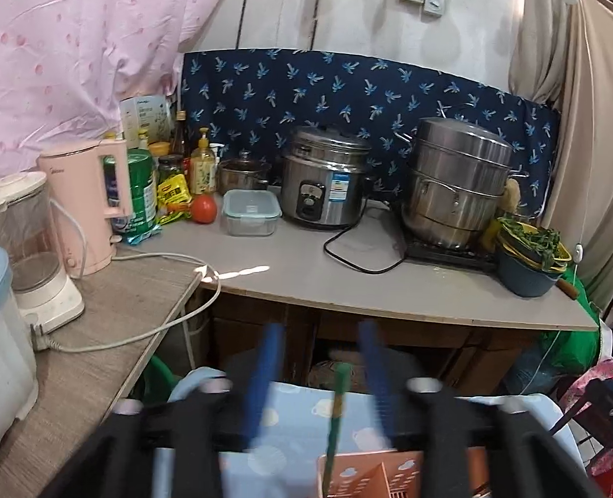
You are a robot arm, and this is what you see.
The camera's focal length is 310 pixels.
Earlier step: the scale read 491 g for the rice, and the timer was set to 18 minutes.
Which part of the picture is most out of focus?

The gripper parts at the bottom

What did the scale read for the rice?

491 g

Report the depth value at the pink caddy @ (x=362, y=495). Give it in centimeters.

24.8

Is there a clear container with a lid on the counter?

Yes, a clear container with a pale blue lid sits on the counter.

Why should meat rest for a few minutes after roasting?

Resting lets the juices settle back into the meat, so less runs out when it is cut.

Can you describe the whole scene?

This is a home kitchen with an L-shaped work surface holding cooking appliances, bottles and containers. A dark blue patterned cloth covers the lower part of the back wall, with curtains on either side. Blurry dark gripper parts show at the bottom, in front of a light blue surface.

